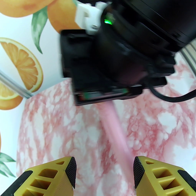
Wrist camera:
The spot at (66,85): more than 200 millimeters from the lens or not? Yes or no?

yes

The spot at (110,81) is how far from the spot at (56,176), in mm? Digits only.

76

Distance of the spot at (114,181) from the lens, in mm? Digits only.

237

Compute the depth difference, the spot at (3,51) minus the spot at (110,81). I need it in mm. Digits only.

291

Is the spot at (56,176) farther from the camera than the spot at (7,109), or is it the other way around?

spot at (7,109)

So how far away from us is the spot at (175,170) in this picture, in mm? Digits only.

58

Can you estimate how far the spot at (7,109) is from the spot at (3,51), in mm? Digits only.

273

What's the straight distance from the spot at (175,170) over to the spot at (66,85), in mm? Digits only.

457

